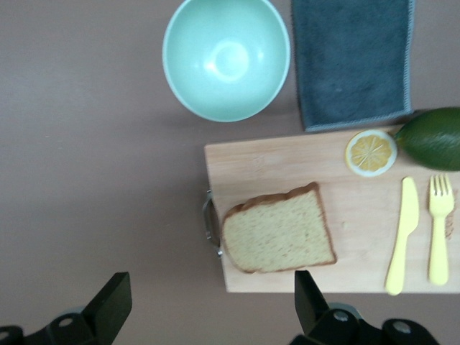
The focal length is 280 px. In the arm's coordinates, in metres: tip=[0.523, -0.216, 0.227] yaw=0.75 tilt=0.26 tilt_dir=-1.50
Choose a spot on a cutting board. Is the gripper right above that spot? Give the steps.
Cutting board: pixel (248, 169)
Spot straight below the gripper: (248, 167)
Error right in the picture ≈ -0.001 m
Error up in the picture ≈ -0.002 m
Picture right, in the arm's axes = (cos(yaw), sin(yaw)) = (cos(0.75), sin(0.75)) = (0.732, 0.682)
Picture up, in the arm's axes = (-sin(yaw), cos(yaw)) = (-0.682, 0.732)
Move = error right × picture right + error up × picture up = -0.001 × (0.732, 0.682) + (-0.002) × (-0.682, 0.732) = (0.001, -0.002) m
Goal = tip + move = (0.523, -0.216) + (0.001, -0.002) = (0.524, -0.218) m
Distance to move = √(0.001² + (-0.002)²) = 0.002 m
Lined up (within 0.02 m)? 0.002 < 0.02, so yes
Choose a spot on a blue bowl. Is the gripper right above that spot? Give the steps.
Blue bowl: pixel (227, 47)
Spot straight below the gripper: (248, 167)
Error right in the picture ≈ -0.026 m
Error up in the picture ≈ 0.147 m
Picture right, in the arm's axes = (cos(yaw), sin(yaw)) = (cos(0.75), sin(0.75)) = (0.732, 0.682)
Picture up, in the arm's axes = (-sin(yaw), cos(yaw)) = (-0.682, 0.732)
Move = error right × picture right + error up × picture up = -0.026 × (0.732, 0.682) + 0.147 × (-0.682, 0.732) = (-0.119, 0.090) m
Goal = tip + move = (0.523, -0.216) + (-0.119, 0.090) = (0.404, -0.126) m
Distance to move = √((-0.119)² + 0.090²) = 0.149 m
Lined up (within 0.02 m)? 0.149 ≥ 0.02, so no
